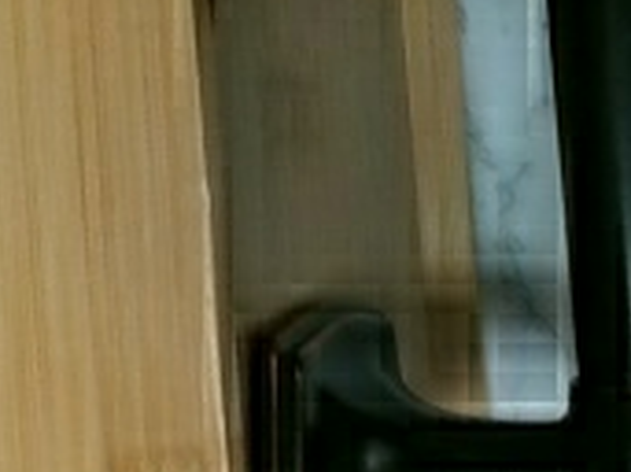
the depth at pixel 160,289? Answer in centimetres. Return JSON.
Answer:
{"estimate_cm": 12.8}
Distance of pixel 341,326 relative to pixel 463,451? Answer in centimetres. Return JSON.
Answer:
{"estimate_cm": 2.5}
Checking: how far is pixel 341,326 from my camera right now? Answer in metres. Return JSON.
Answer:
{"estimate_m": 0.166}
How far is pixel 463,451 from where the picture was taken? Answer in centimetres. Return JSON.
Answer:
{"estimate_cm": 15.8}
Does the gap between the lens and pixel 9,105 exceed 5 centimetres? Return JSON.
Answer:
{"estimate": true}
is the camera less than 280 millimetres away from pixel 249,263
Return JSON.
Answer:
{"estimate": true}
